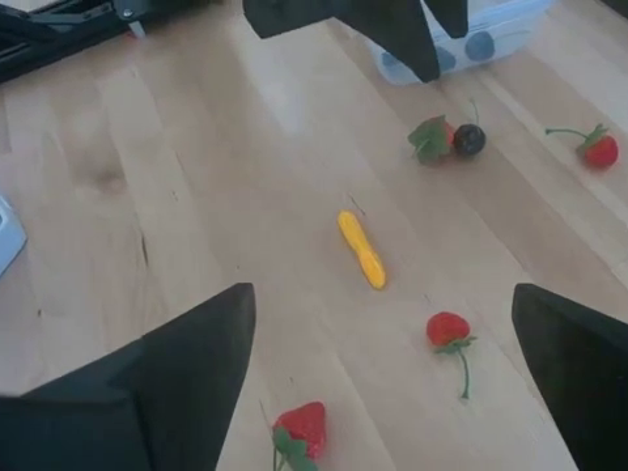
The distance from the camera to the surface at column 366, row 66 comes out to 40 cm.
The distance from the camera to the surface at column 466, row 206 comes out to 31 cm.
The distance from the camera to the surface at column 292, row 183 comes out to 36 cm.
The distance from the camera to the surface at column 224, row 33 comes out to 47 cm.
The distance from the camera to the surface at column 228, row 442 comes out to 27 cm.
